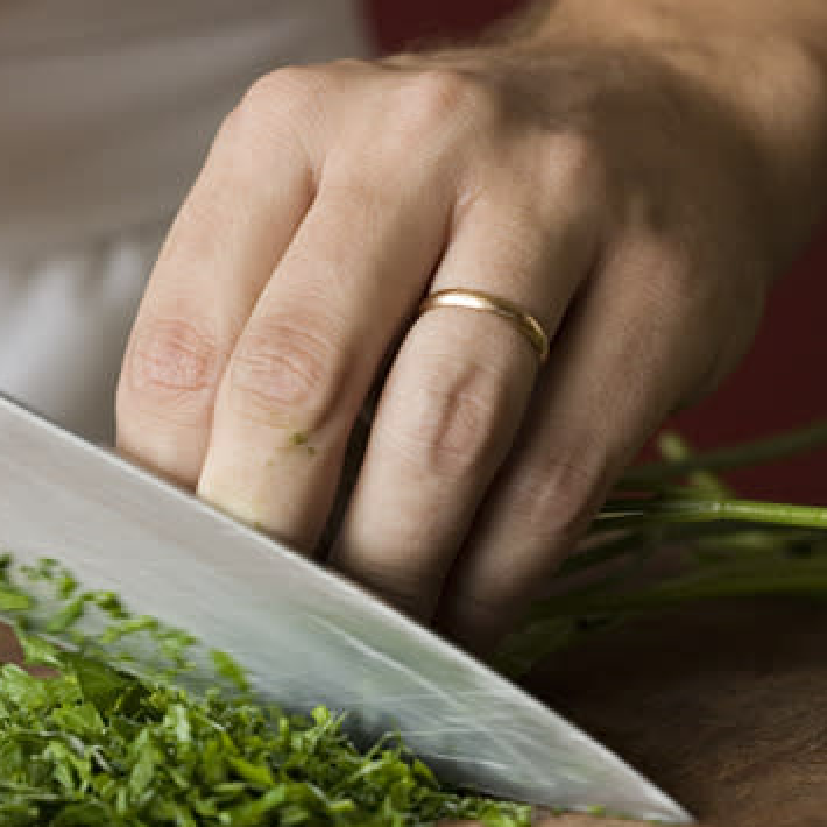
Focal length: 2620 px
How far apart, point to point, are the gold ring near (x=495, y=308) and the chef's knife near (x=8, y=490)? Answer in millimetres. Answer in JSON.
Answer: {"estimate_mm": 89}
Checking: how far is the gold ring from my camera right now? Answer in millimetres. Answer in JSON.
Answer: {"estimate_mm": 426}
Depth to the point at (x=667, y=196), please. Answer in millimetres. Answer in JSON.
Answer: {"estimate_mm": 454}
Estimate the distance from the camera to the chef's knife. Answer in millimetres. Answer in JSON.
Answer: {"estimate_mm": 450}
How far is the point at (x=700, y=122) from where the picture was taken? Answer in millimetres. Answer in JSON.
Answer: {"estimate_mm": 475}
Which one is more distant from the lens: the point at (x=387, y=541) or the point at (x=672, y=10)? Answer in JSON.
Answer: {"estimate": "point at (x=672, y=10)"}
